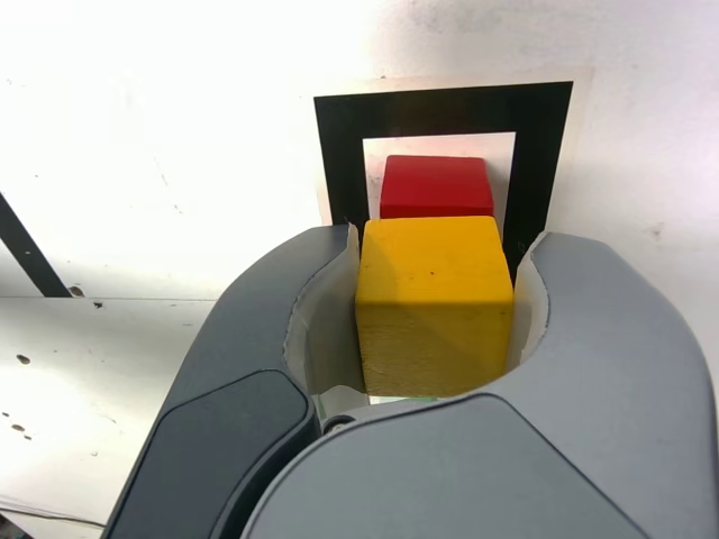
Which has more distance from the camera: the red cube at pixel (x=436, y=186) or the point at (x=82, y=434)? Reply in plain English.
It's the point at (x=82, y=434).
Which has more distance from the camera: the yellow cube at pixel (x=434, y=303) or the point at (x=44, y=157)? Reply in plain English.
It's the point at (x=44, y=157).
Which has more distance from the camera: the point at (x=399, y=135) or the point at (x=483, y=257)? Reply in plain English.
It's the point at (x=399, y=135).
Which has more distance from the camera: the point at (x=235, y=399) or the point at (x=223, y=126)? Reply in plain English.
It's the point at (x=223, y=126).
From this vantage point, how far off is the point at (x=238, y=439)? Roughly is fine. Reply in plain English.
I'd estimate 7cm.
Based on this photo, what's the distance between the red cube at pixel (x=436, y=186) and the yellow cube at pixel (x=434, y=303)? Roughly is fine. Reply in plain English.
It comes to 7cm.
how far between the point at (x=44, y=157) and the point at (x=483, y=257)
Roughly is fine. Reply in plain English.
Roughly 21cm.
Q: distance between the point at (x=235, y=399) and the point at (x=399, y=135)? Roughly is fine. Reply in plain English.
Roughly 14cm in a straight line.
